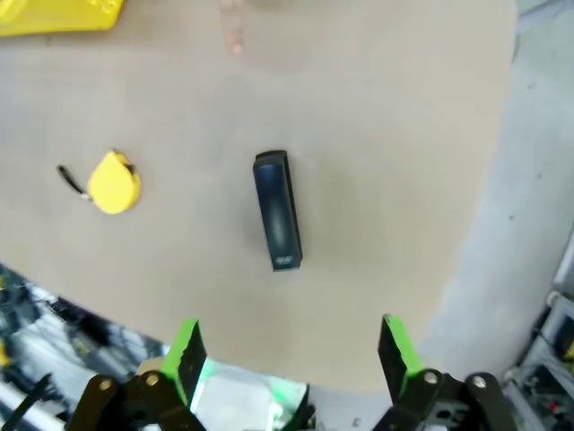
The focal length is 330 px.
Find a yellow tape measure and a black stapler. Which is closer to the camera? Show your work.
Yellow tape measure: pixel (112, 182), depth ≈ 32.6 cm
Black stapler: pixel (276, 211), depth ≈ 29.6 cm
Compare the depths: 29.6 < 32.6
Closer to the camera: black stapler
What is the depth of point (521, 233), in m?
1.230
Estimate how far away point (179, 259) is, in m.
0.366
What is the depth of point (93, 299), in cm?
38.9
